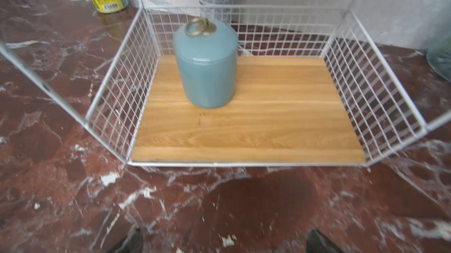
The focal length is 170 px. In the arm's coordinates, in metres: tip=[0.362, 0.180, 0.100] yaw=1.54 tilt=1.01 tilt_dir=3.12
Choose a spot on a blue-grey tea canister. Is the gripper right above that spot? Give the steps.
Blue-grey tea canister: pixel (205, 40)
Where the gripper would land: (225, 242)
Offset right in the image ≈ -0.021 m
Offset up in the image ≈ 0.164 m
Image right, in the arm's axes = (cos(yaw), sin(yaw)) = (cos(1.54), sin(1.54)) = (0.031, 1.000)
Image up, in the arm's axes = (-sin(yaw), cos(yaw)) = (-1.000, 0.031)
Move = offset right · image right + offset up · image up = -0.021 · (0.031, 1.000) + 0.164 · (-1.000, 0.031) = (-0.165, -0.016) m
New position = tip + move = (0.362, 0.180) + (-0.165, -0.016) = (0.197, 0.164) m
Length of the move = √((-0.165)² + (-0.016)²) = 0.166 m
Lined up (within 0.02 m)? 0.166 ≥ 0.02, so no
